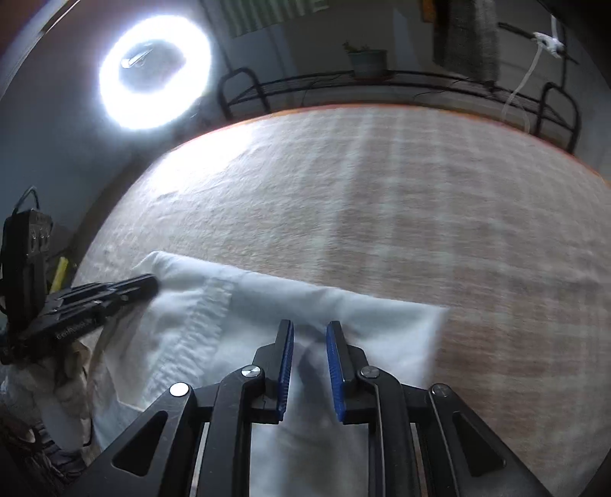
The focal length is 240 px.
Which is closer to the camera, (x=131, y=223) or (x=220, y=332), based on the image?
(x=220, y=332)

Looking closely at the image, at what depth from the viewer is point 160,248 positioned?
24.3 centimetres

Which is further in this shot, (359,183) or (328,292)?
(359,183)

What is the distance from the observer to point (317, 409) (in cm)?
10.8

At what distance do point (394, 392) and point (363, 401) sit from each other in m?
0.011

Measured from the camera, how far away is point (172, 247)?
235 mm

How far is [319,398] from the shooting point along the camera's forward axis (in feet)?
0.364

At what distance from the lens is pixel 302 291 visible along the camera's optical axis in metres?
0.143

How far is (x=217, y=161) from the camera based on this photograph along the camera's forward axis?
32.9cm

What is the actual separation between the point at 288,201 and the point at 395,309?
5.77 inches

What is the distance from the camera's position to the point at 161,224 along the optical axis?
0.277 meters

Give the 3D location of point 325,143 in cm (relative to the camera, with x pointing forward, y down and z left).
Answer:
(26.6, -14.9, -2.4)

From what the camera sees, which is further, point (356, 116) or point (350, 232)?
point (356, 116)

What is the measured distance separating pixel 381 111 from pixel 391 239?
0.246m

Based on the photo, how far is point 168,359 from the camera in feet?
0.460

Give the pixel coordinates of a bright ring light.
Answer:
(152, 72)

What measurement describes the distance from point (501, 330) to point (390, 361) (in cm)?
7.9

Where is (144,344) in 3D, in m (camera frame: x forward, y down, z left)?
(0.158, 0.071, 0.141)
